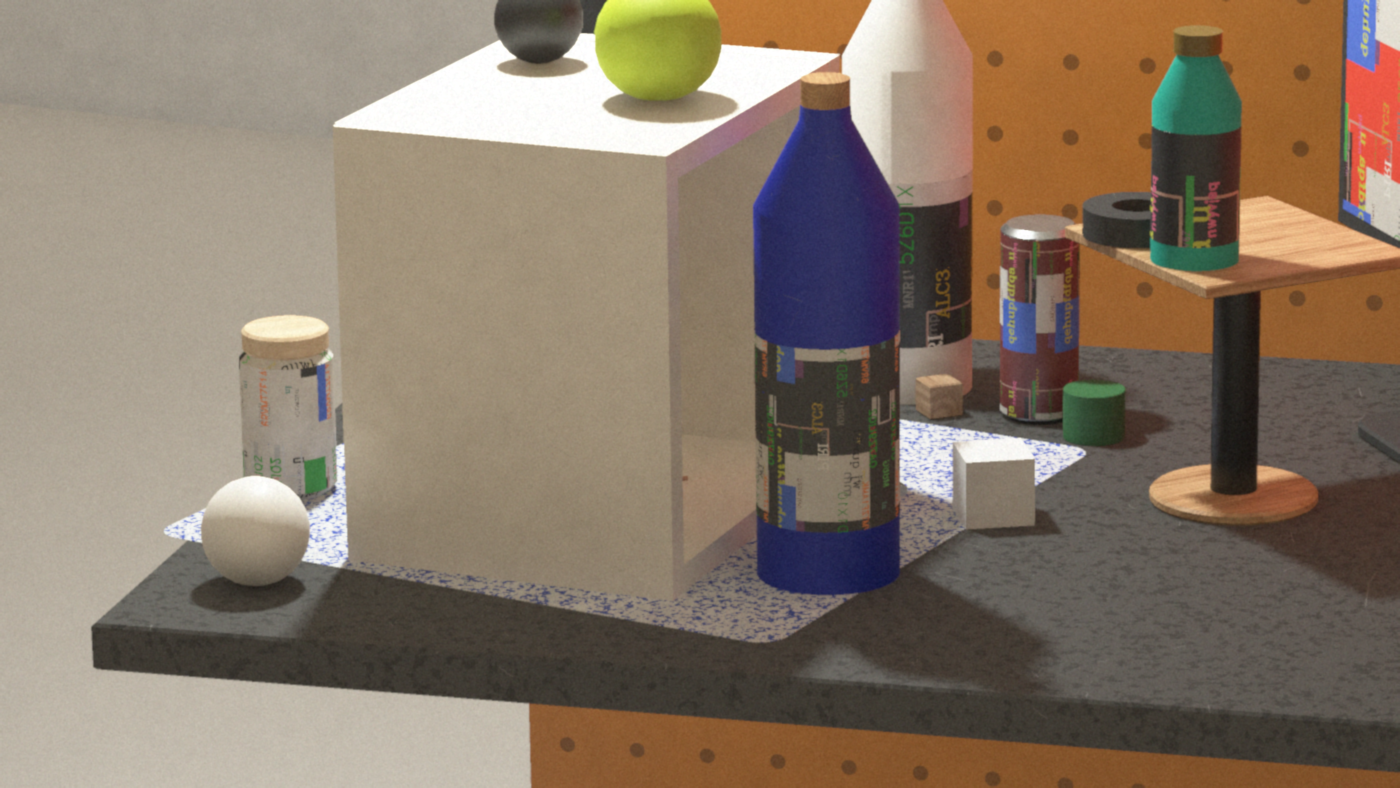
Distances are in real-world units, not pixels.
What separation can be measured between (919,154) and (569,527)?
460 millimetres

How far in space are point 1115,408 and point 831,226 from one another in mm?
412

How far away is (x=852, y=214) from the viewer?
118.67 inches

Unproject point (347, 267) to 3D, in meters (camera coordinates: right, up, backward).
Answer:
(-0.215, 0.077, -3.097)

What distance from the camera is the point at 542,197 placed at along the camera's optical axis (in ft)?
9.945

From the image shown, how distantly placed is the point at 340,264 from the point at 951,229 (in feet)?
1.682

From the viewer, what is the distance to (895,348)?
3.062 metres

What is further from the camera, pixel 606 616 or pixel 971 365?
pixel 971 365

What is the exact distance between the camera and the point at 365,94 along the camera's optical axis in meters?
6.714

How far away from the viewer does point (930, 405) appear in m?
3.417

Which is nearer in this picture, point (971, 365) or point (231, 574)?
point (231, 574)

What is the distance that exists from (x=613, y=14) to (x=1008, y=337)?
17.31 inches

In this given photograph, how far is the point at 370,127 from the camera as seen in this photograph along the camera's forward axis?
10.070 feet

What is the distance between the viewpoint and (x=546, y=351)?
120.43 inches

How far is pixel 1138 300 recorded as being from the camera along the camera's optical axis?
3793mm

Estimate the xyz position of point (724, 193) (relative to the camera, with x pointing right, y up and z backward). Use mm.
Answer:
(16, 129, -3279)
